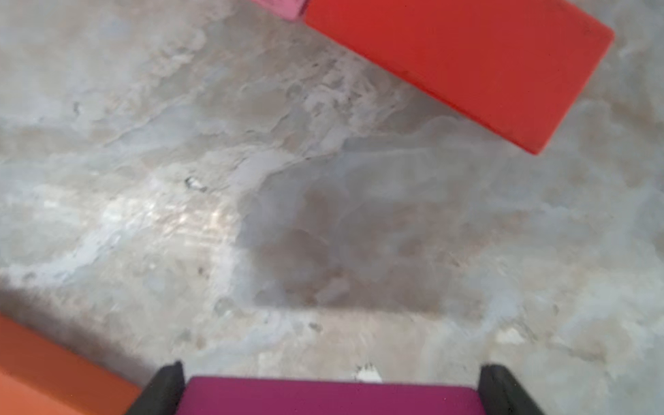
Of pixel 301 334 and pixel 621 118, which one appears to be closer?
pixel 621 118

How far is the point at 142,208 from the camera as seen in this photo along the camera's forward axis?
0.13 meters

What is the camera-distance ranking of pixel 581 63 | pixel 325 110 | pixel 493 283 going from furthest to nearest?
pixel 493 283 → pixel 325 110 → pixel 581 63

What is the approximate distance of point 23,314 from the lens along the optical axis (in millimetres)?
142

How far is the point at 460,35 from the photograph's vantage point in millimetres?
94

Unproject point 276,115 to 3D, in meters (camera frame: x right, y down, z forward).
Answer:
(-0.015, -0.023, 0.117)

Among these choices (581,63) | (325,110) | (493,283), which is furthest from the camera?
(493,283)

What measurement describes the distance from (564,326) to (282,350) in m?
0.09

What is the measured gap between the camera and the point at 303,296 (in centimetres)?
13.7

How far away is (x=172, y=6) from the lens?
0.11m

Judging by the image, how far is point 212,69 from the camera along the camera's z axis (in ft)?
0.37

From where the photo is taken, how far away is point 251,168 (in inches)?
4.83

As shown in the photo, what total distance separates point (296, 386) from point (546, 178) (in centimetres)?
8.1

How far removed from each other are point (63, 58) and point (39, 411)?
9.0cm

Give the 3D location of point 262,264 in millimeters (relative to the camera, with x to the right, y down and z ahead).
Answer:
(-20, 14, 134)

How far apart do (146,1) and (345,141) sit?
5.8 centimetres

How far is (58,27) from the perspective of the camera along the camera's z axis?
0.11m

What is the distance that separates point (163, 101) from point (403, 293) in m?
0.08

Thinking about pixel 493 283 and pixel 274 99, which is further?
pixel 493 283

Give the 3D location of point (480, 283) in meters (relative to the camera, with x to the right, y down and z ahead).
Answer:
(0.043, 0.020, 0.136)

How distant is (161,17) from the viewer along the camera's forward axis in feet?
0.35

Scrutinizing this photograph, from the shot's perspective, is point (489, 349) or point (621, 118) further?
point (489, 349)

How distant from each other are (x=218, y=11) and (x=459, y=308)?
10.2 cm
